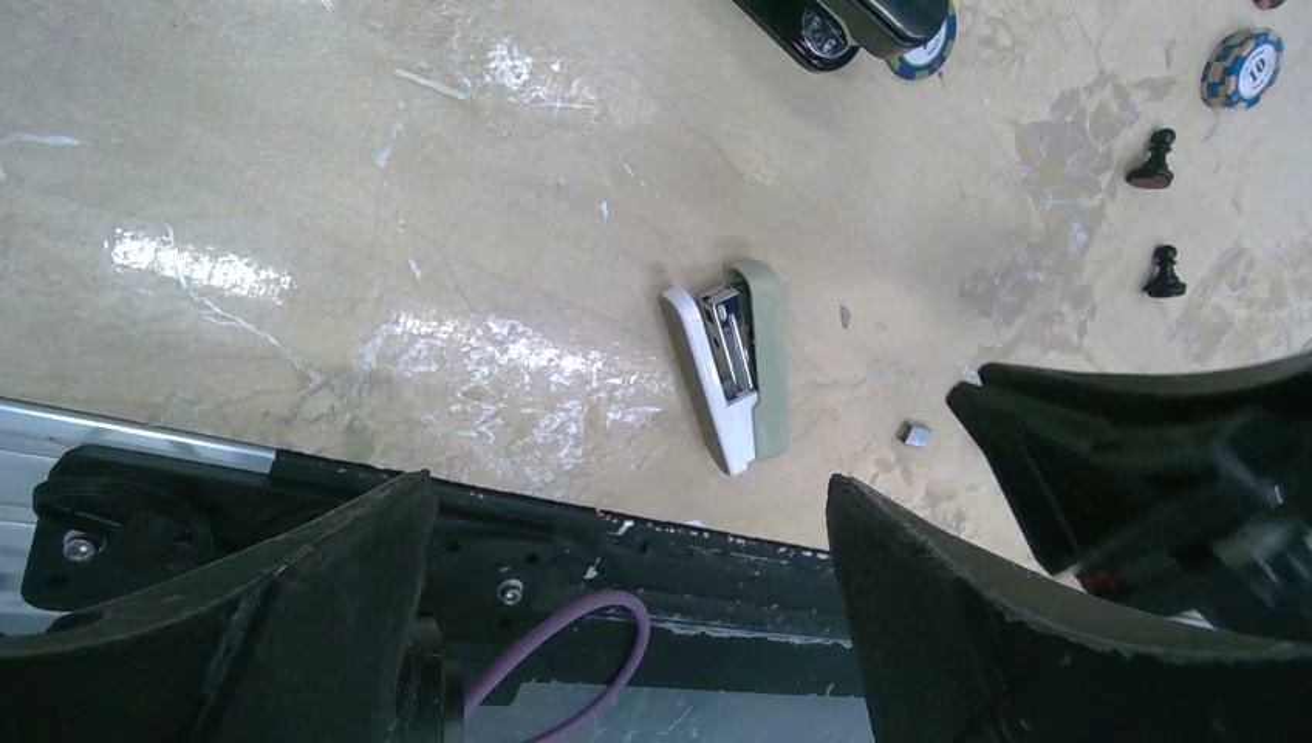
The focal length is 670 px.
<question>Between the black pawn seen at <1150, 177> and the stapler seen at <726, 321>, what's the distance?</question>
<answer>276 mm</answer>
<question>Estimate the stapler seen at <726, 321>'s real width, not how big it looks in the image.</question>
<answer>54 mm</answer>
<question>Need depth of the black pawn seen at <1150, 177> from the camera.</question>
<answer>382 mm</answer>
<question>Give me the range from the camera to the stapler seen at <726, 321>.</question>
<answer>316 mm</answer>
